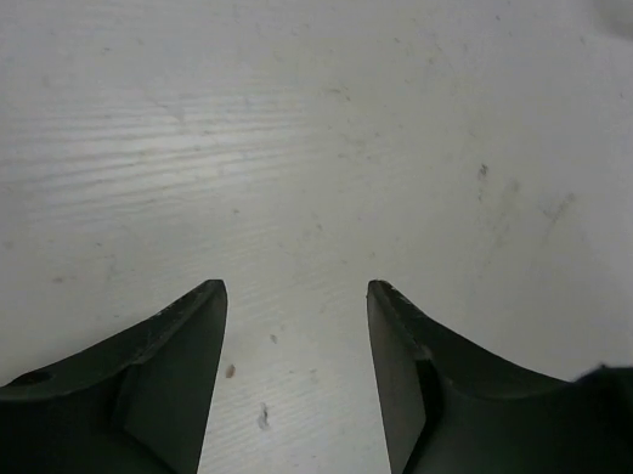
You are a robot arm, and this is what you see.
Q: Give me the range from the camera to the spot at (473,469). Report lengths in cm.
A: 6.1 cm.
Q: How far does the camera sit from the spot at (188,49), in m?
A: 0.203 m.
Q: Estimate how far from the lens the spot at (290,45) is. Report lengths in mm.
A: 231 mm.
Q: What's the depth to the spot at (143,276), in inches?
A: 7.4 in.
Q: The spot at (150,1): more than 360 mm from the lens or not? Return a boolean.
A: False
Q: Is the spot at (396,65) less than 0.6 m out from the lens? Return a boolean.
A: True
